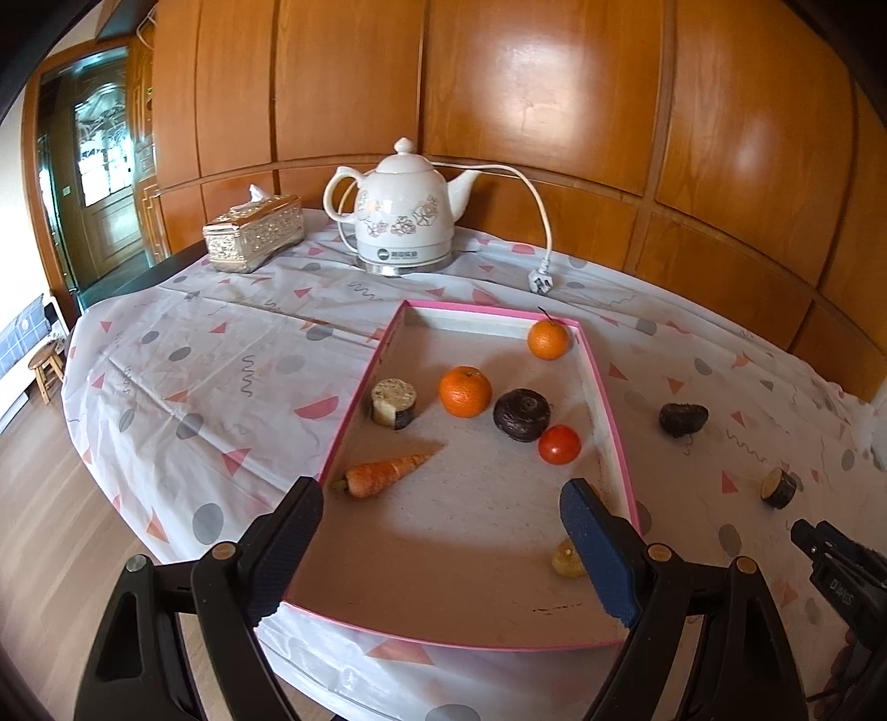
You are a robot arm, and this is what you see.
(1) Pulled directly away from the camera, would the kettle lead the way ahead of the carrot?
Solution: yes
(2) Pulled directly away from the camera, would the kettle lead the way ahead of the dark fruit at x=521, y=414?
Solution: yes
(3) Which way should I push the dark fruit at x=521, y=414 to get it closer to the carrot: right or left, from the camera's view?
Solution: left
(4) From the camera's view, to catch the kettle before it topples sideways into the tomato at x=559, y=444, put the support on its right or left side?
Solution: right
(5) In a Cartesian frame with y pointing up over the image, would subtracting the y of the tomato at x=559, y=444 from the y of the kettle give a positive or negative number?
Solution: positive
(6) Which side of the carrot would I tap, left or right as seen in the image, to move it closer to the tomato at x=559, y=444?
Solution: left
